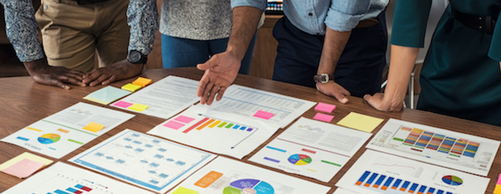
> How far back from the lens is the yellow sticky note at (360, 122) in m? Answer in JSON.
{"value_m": 1.77}
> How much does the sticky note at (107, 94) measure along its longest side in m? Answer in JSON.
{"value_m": 0.13}
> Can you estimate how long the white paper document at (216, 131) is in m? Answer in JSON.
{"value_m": 0.29}
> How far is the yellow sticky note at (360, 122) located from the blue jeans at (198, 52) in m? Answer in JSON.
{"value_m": 0.74}
